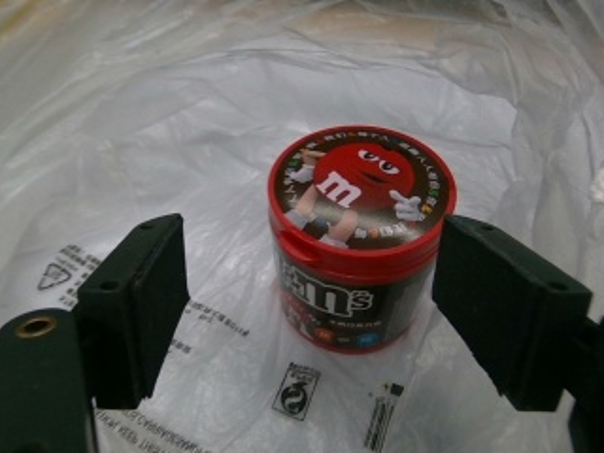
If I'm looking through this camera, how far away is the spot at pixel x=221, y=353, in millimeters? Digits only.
176

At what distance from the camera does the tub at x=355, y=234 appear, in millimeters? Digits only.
130

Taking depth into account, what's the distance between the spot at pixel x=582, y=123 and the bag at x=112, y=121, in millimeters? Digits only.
292

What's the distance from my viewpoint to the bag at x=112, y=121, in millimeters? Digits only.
205

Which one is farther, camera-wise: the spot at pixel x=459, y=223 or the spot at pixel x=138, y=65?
spot at pixel x=138, y=65

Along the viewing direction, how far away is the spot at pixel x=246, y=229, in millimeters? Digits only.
222

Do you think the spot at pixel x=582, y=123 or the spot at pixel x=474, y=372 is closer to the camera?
spot at pixel x=474, y=372

